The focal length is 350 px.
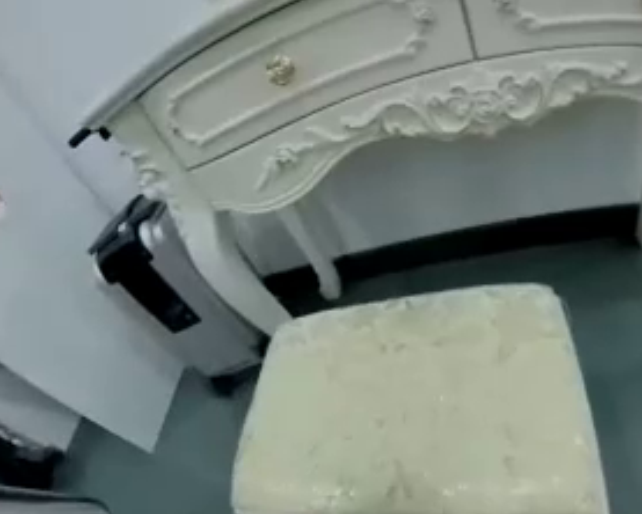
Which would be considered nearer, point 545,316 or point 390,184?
point 545,316

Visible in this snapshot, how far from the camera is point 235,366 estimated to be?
0.89 meters

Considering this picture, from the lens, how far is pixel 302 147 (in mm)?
449

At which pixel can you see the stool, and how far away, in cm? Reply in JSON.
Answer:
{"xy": [420, 413], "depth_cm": 26.7}

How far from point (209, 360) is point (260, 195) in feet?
1.78

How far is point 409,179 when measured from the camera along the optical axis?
36.15 inches

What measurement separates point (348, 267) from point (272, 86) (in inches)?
29.64

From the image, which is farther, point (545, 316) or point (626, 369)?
point (626, 369)

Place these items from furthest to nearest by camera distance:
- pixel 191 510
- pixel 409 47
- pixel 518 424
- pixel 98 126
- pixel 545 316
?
pixel 191 510 → pixel 98 126 → pixel 409 47 → pixel 545 316 → pixel 518 424

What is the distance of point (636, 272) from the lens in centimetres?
72.8

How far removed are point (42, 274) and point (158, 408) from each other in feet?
1.75

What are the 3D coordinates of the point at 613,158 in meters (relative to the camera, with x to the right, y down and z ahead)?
(0.712, -0.299, 0.740)

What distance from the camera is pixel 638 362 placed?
1.838ft

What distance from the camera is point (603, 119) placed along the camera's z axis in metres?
0.70

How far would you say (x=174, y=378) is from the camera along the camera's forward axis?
43.84 inches

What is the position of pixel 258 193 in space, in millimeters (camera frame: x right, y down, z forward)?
(-85, -88, 494)

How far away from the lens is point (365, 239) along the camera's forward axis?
1.06m

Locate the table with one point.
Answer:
(467, 42)

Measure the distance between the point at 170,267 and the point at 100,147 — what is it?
0.52 meters
